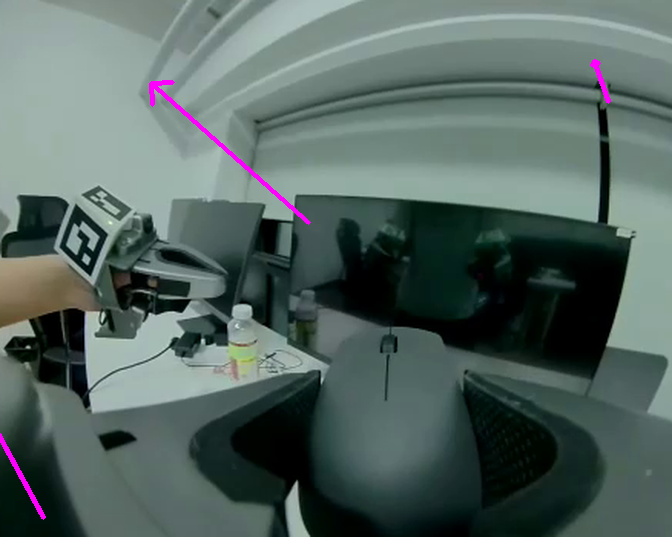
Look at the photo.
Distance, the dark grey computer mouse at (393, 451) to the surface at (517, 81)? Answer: 0.959 metres or so.
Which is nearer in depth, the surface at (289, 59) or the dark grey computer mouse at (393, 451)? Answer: The dark grey computer mouse at (393, 451) is nearer the lens.
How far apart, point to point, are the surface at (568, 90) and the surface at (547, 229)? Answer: Close to 0.668 metres.
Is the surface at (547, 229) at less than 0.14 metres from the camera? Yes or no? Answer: No.
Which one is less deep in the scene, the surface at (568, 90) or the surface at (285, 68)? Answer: The surface at (568, 90) is in front.
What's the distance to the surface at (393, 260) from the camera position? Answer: 0.378 metres, roughly.
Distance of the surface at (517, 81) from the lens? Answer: The depth is 0.470 metres.
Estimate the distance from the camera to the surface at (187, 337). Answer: It's 0.600 metres away.
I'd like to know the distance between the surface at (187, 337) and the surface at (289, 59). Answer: Roughly 1.227 metres in a straight line.
